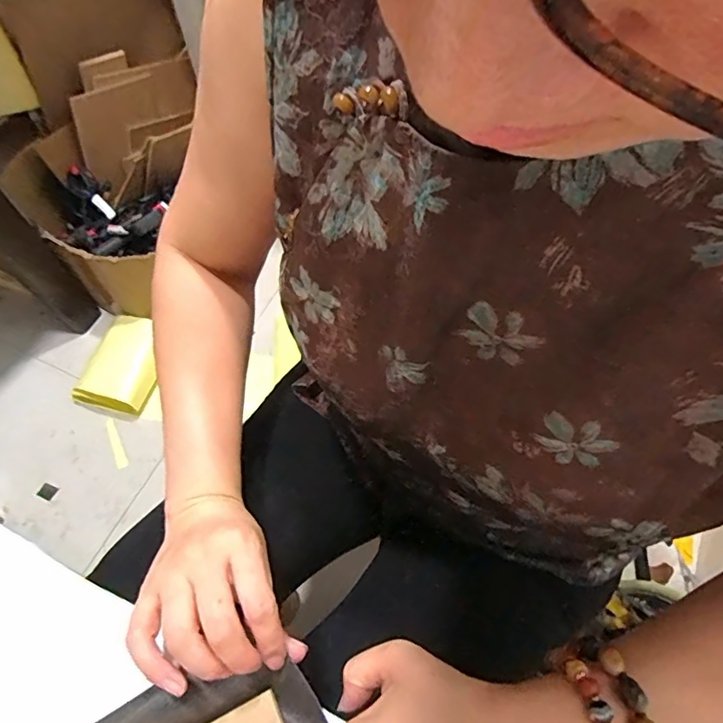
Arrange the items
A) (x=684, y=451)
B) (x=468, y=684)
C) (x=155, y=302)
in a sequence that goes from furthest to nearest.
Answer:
(x=155, y=302)
(x=468, y=684)
(x=684, y=451)

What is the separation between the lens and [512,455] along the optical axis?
0.845ft

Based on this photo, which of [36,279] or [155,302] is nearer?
[155,302]

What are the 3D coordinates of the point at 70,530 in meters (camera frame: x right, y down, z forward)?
(-0.603, 0.353, 1.077)

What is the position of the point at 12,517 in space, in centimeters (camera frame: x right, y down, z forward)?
(-72.5, 32.7, 108.5)

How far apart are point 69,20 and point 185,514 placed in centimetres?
99.2

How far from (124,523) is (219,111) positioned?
1.016 m

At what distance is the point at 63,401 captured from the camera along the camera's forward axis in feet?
3.914

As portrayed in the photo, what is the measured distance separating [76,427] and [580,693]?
1.185 m

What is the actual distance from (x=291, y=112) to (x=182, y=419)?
23.6 cm

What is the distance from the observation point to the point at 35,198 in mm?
1050

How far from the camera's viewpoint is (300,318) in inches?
12.18

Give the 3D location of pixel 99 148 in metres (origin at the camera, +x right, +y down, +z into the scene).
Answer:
(-0.536, -0.435, 1.090)

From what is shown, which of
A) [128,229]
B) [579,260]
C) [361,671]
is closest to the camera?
[579,260]

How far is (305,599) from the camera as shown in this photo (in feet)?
1.666

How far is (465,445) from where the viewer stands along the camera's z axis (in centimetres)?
27.7

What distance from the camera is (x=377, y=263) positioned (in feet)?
0.826

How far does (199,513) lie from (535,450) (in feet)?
0.773

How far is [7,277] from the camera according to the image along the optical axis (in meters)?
1.425

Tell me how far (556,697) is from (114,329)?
1.214 metres

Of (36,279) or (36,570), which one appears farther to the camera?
(36,279)

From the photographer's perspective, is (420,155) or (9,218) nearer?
(420,155)

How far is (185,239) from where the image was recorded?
0.398 metres
